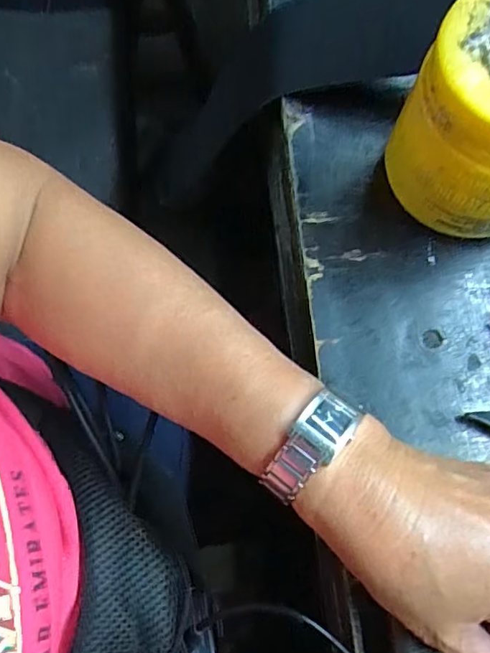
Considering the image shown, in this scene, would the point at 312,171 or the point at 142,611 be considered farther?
the point at 312,171

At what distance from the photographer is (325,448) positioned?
0.703ft

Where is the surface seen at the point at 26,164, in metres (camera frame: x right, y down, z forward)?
(-0.106, -0.076, 0.267)

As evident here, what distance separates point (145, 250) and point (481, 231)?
18.5cm

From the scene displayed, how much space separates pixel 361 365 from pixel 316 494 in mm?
111

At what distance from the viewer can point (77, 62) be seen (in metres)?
0.67

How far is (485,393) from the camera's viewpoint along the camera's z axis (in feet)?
1.01

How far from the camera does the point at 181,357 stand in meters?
0.24

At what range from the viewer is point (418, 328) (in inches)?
12.50

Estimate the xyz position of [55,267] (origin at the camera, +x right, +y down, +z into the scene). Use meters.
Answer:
(-0.087, -0.026, 0.249)

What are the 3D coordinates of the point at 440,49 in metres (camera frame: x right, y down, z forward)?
(0.087, -0.122, 0.262)

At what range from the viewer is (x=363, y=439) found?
0.23 meters

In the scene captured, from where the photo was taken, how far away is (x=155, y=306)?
0.805 ft

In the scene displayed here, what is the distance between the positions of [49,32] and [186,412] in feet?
1.94

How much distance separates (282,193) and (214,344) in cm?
17.2

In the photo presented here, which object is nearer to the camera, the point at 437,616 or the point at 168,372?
the point at 437,616

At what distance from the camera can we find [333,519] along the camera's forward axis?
21.2cm

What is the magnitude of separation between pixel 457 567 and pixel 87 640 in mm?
176

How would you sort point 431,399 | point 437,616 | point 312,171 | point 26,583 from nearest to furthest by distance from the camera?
1. point 437,616
2. point 26,583
3. point 431,399
4. point 312,171

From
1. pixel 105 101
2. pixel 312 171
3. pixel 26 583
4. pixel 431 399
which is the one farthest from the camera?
pixel 105 101

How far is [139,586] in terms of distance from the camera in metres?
0.27

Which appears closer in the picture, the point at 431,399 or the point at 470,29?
the point at 470,29

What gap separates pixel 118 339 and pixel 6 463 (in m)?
0.08
